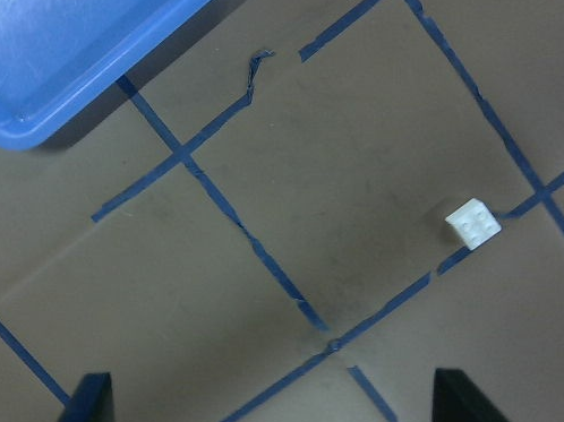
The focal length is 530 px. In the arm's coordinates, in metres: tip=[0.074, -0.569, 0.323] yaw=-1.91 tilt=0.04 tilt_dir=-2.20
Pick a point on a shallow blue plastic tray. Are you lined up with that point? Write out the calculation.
Shallow blue plastic tray: at (23, 17)
Where the gripper would land: (231, 213)
Error right in the picture: about -0.174 m
Error up in the picture: about 0.176 m
Picture right, in the arm's axes = (cos(yaw), sin(yaw)) = (cos(-1.91), sin(-1.91)) = (-0.333, -0.943)
Picture up, in the arm's axes = (-sin(yaw), cos(yaw)) = (0.943, -0.333)
Move = error right * picture right + error up * picture up = -0.174 * (-0.333, -0.943) + 0.176 * (0.943, -0.333) = (0.224, 0.105) m
Target = tip + move = (0.074, -0.569) + (0.224, 0.105) = (0.298, -0.464) m
Distance to move = sqrt(0.224^2 + 0.105^2) = 0.247 m
Lined up (within 0.02 m)? 0.247 >= 0.02, so no
